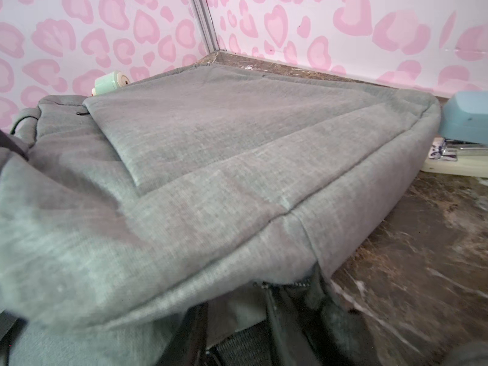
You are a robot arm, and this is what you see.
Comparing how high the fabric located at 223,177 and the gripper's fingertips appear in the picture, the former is higher.
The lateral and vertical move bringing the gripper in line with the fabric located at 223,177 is 7 mm to the left and 49 mm up.
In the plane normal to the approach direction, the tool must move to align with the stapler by 223 mm to the right and 33 mm up.
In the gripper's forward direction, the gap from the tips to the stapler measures 130 mm.
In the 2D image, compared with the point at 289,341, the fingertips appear higher.
